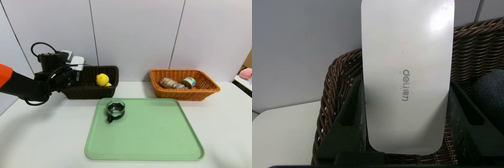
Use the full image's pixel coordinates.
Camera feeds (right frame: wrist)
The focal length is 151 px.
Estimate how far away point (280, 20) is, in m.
0.162
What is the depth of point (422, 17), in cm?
9.0
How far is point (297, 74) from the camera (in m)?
0.230
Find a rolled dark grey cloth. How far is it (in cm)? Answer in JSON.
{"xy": [499, 93], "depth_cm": 17.1}
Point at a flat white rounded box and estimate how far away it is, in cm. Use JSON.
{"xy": [406, 46], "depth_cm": 9.5}
